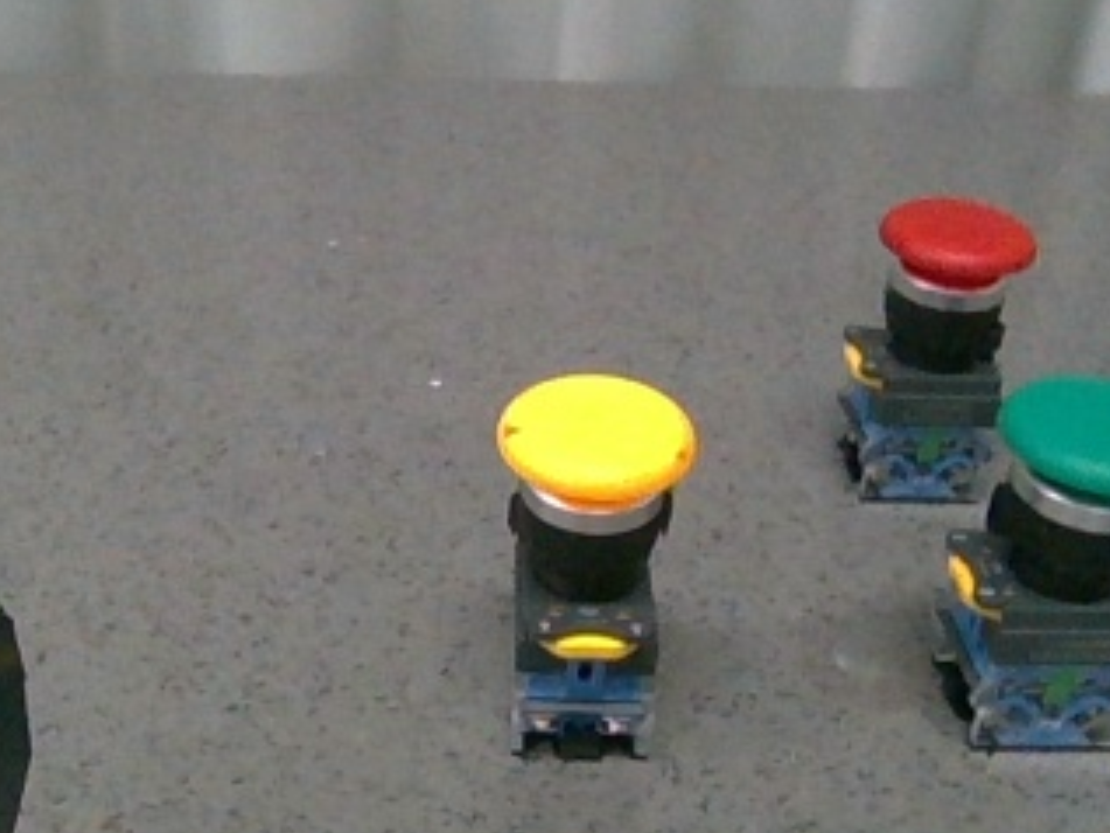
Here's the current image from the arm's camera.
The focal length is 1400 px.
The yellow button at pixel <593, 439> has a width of 37 millimeters.
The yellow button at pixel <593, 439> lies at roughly 269 millimeters from the camera.
